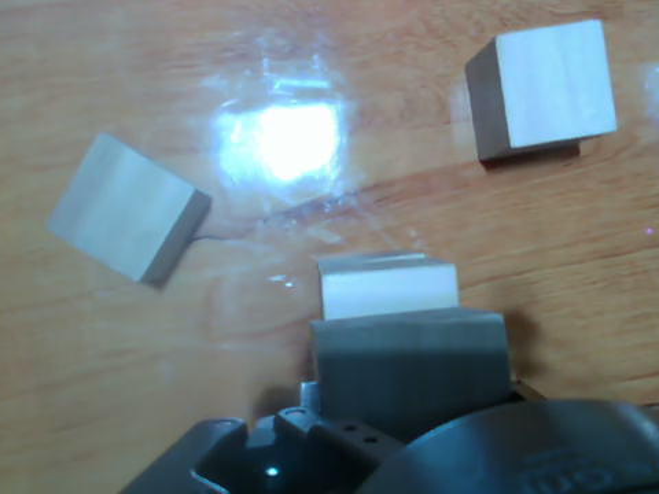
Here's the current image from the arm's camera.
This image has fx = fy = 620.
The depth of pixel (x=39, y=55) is 0.382 m.
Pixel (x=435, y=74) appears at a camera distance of 0.394 m.
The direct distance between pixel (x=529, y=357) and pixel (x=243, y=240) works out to 0.197 m.
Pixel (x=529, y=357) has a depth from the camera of 0.402 m.
